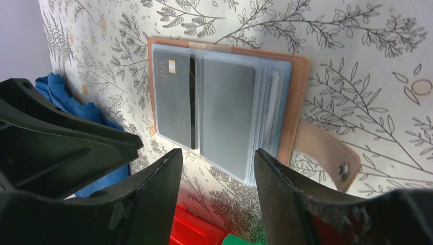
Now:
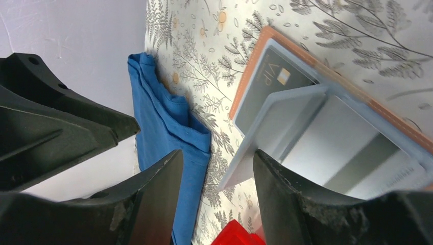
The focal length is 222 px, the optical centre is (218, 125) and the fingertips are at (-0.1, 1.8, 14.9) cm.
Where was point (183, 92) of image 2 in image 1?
[93, 100]
